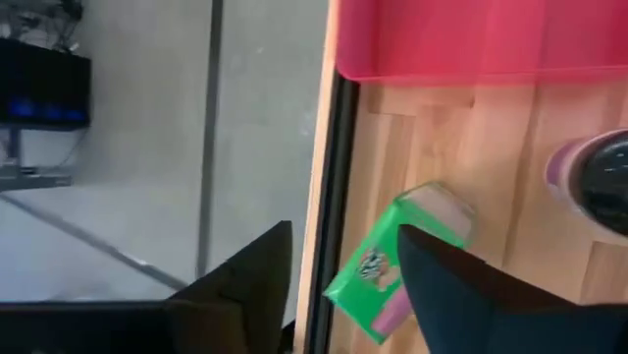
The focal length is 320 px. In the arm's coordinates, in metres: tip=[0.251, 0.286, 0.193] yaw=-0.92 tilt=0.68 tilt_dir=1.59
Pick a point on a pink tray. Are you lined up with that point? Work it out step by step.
Pink tray: at (428, 42)
Going straight down, the gripper lands at: (400, 222)
Offset right in the picture ≈ -0.013 m, after correcting for the viewing angle (in raw pixels, the point is right of the landing spot)
Offset up in the picture ≈ 0.135 m
Picture right, in the arm's axes = (cos(yaw), sin(yaw)) = (cos(-0.92), sin(-0.92)) = (0.606, -0.796)
Picture up, in the arm's axes = (-sin(yaw), cos(yaw)) = (0.796, 0.606)
Move = offset right · picture right + offset up · picture up = -0.013 · (0.606, -0.796) + 0.135 · (0.796, 0.606) = (0.100, 0.092) m
Target = tip + move = (0.251, 0.286) + (0.100, 0.092) = (0.351, 0.378) m
Length of the move = √(0.100² + 0.092²) = 0.136 m
Lined up (within 0.02 m)? 0.136 ≥ 0.02, so no
